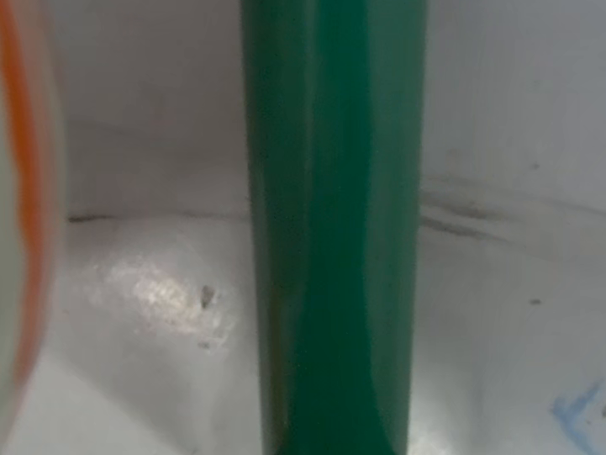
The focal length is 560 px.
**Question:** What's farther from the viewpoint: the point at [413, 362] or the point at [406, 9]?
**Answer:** The point at [413, 362].

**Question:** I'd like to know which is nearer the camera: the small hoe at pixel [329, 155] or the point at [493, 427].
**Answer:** The small hoe at pixel [329, 155].

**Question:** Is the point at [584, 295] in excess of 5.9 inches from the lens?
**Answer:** No.

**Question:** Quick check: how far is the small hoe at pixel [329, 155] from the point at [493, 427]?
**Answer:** Approx. 2.3 inches.

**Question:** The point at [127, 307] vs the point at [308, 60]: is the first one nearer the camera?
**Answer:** No.

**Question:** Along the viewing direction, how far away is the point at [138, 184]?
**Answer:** Approx. 3.7 inches.

